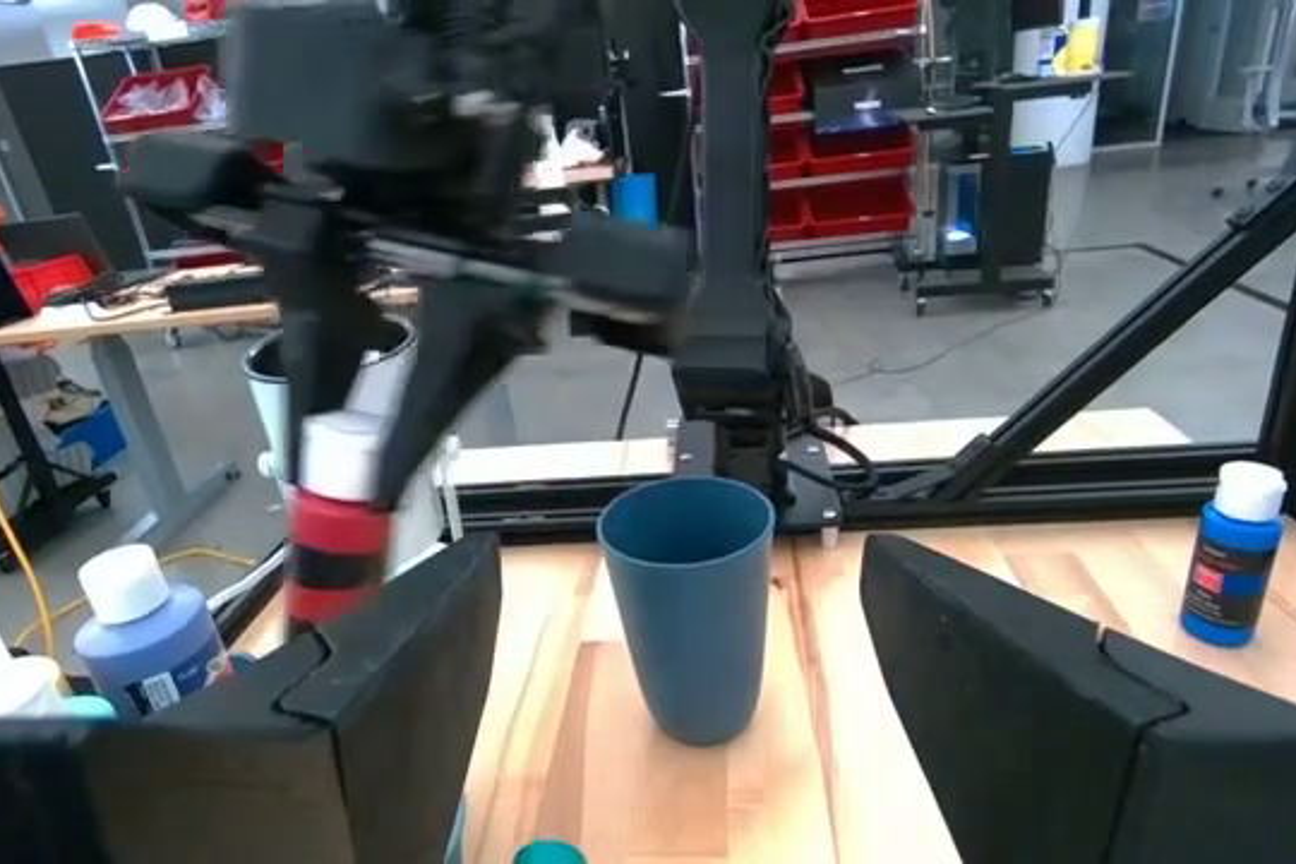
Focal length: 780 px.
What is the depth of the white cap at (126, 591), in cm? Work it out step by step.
Physical span ≈ 3.0 cm
Opposite edges: (110, 551), (138, 618)
Span in the image = sqrt((138 - 110)^2 + (618 - 551)^2) = 73 px
Depth = focal length * physical span / span in the image = 780 * 3.0 / 73 = 32.1 cm
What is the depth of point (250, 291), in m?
1.96
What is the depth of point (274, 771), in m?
0.05
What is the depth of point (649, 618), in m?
0.37
